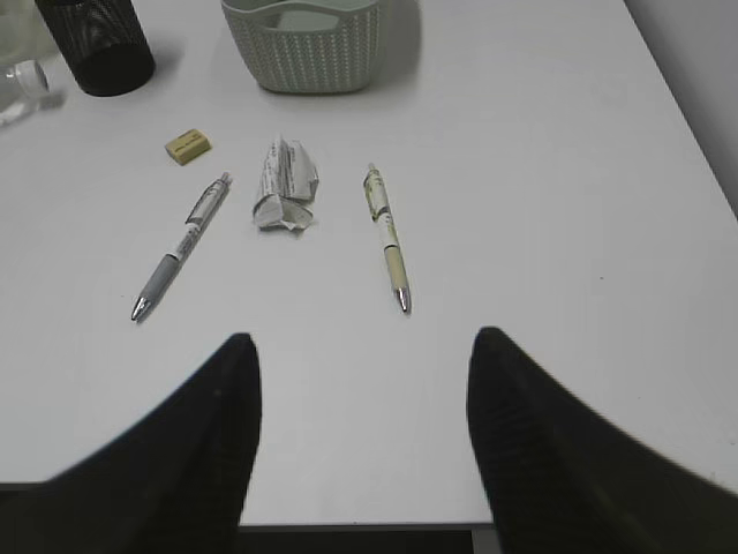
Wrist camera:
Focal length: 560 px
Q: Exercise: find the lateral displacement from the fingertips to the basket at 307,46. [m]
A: It comes to 0.042 m left.
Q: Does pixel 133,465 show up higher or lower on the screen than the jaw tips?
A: Pixel 133,465 is lower in the image.
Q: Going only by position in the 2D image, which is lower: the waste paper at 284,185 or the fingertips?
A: In the 2D image, the fingertips appear lower than the waste paper at 284,185.
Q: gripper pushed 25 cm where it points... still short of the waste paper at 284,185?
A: Yes
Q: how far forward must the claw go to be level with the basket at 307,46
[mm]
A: 418 mm from the fingertips.
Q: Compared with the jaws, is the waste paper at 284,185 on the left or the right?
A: I'm going with left.
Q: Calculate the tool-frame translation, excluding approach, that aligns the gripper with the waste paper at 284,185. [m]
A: The gripper should go 0.057 m left and 0.057 m down.
